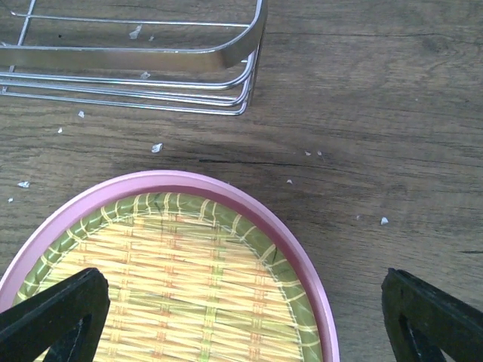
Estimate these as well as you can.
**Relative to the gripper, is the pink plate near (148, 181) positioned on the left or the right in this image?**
left

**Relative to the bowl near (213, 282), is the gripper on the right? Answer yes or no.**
yes

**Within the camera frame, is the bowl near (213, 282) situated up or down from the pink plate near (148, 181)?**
down

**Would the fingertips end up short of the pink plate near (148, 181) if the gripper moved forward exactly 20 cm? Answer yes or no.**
no

